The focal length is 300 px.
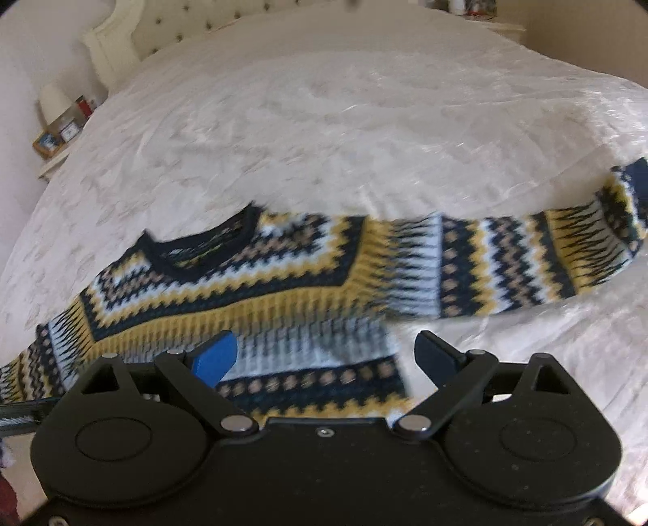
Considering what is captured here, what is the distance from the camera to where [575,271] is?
0.240 metres

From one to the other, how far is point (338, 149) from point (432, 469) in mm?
438

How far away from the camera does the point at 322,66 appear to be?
65.5 centimetres

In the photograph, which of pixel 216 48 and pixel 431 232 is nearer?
pixel 431 232

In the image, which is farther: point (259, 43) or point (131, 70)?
point (131, 70)

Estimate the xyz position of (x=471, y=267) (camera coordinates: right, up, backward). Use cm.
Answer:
(14.4, 0.4, -28.5)

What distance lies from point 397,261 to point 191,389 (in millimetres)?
259

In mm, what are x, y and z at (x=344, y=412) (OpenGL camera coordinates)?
(12, -117, -230)

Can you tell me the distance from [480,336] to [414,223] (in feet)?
0.460

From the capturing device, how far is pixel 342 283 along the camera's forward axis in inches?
11.93

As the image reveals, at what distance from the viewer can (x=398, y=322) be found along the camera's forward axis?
272 mm

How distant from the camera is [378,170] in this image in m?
0.384

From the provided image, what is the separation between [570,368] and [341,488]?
280mm

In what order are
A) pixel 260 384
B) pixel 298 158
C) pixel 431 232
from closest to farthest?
1. pixel 260 384
2. pixel 431 232
3. pixel 298 158

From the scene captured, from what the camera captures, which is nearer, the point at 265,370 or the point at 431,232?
the point at 265,370

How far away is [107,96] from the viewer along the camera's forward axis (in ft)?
3.682

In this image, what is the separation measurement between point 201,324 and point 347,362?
165mm

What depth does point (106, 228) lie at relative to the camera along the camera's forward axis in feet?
1.431

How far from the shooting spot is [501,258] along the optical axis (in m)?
0.284

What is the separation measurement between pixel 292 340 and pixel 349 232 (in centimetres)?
13.3

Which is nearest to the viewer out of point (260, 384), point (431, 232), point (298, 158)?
point (260, 384)

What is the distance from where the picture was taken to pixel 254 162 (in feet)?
1.465

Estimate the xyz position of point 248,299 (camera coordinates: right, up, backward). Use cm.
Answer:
(-8.7, -3.1, -31.2)
